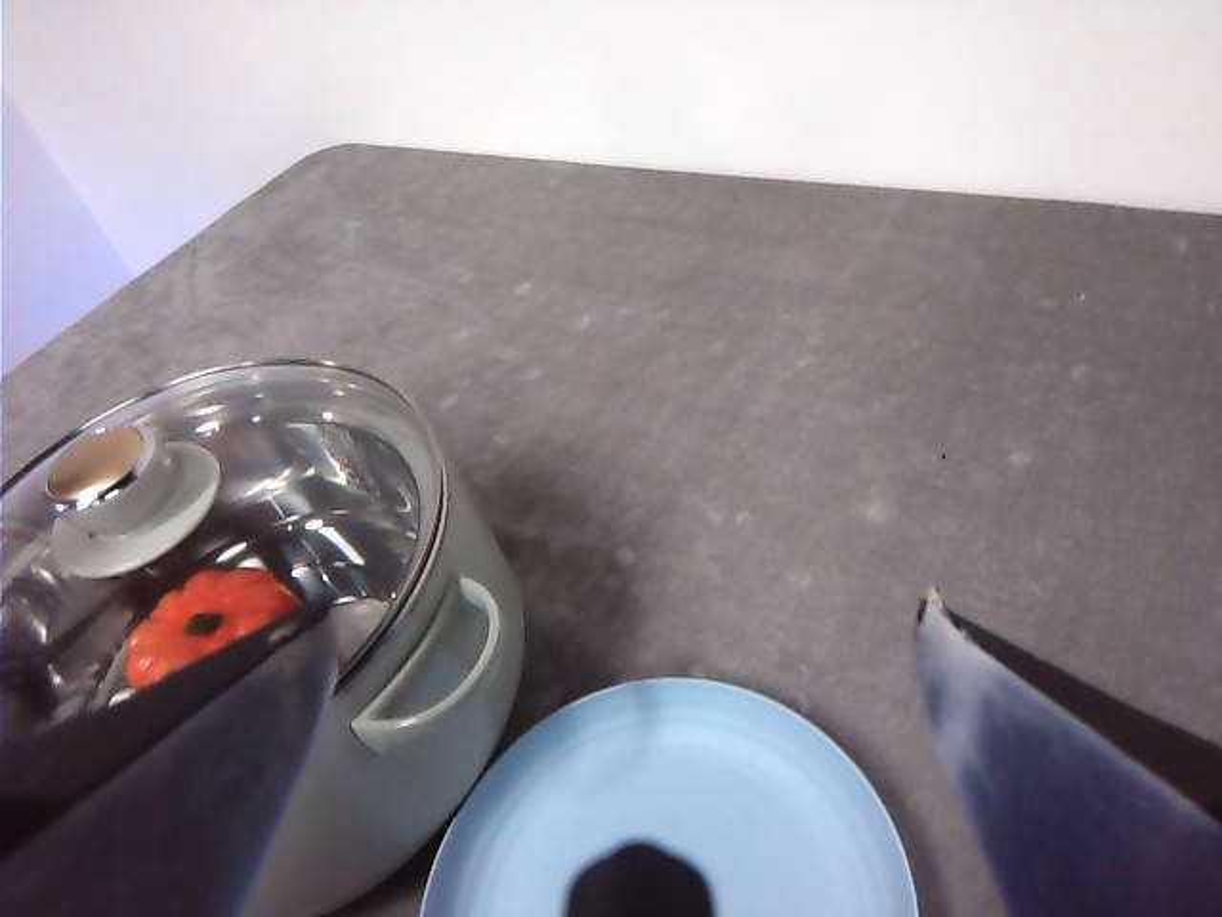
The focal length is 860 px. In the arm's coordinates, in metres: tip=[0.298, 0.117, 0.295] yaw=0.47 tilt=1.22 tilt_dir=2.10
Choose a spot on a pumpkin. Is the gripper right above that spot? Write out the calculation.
Pumpkin: pixel (210, 616)
Where the gripper would land: below the picture
Gap right in the picture ≈ -0.209 m
Gap up in the picture ≈ 0.156 m
Picture right, in the arm's axes = (cos(yaw), sin(yaw)) = (cos(0.47), sin(0.47)) = (0.892, 0.453)
Picture up, in the arm's axes = (-sin(yaw), cos(yaw)) = (-0.453, 0.892)
Move = gap right * picture right + gap up * picture up = -0.209 * (0.892, 0.453) + 0.156 * (-0.453, 0.892) = (-0.257, 0.044) m
Goal = tip + move = (0.298, 0.117) + (-0.257, 0.044) = (0.041, 0.161) m
Length of the move = sqrt((-0.257)^2 + 0.044^2) = 0.261 m
Lined up (within 0.02 m)? 0.261 >= 0.02, so no
